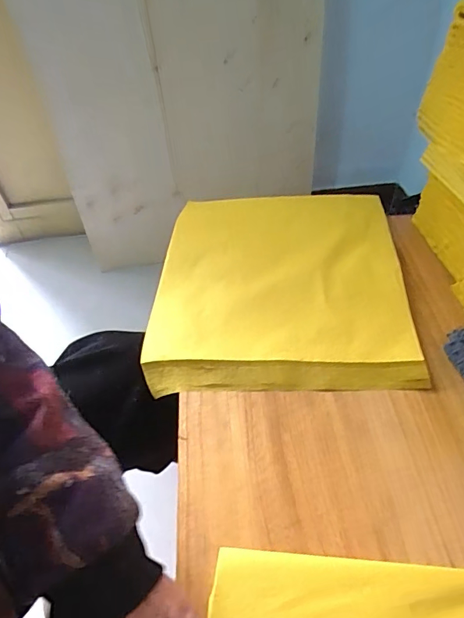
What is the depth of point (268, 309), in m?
0.53
